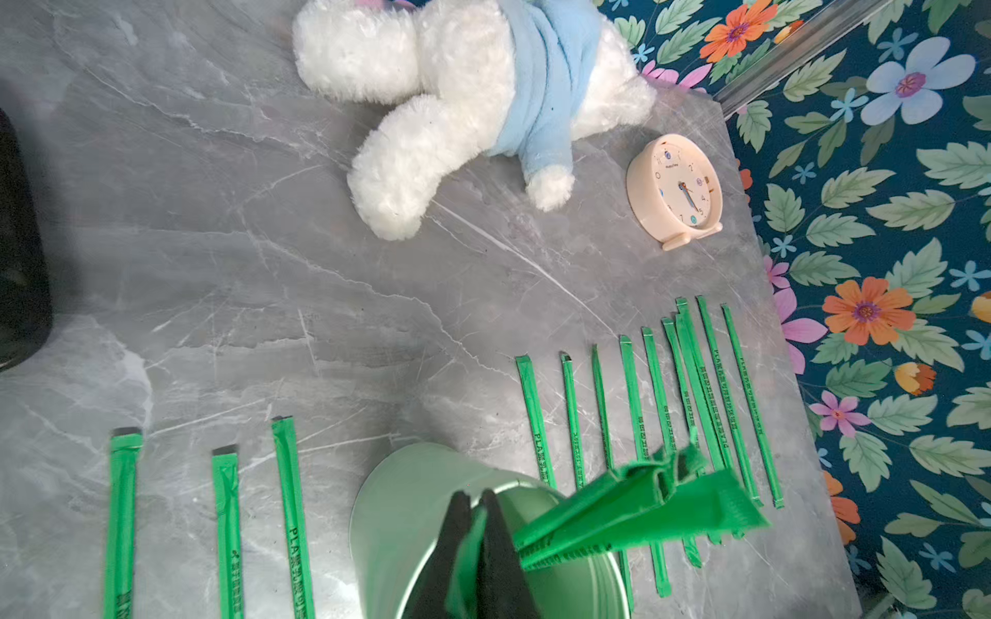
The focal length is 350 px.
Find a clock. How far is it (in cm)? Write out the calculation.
Position in the image: (672, 183)
Edge pixels: (654, 140), (692, 239)
Span in pixels = sqrt((692 - 654)**2 + (239 - 140)**2) = 106 px
Physical span ~ 12.1 cm
Distance = focal length * physical span / span in pixels = 350 * 12.1 / 106 = 40.0 cm
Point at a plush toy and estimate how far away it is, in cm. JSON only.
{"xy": [511, 76], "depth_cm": 26.0}
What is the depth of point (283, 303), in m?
0.26
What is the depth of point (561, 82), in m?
0.28
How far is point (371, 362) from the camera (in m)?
0.27
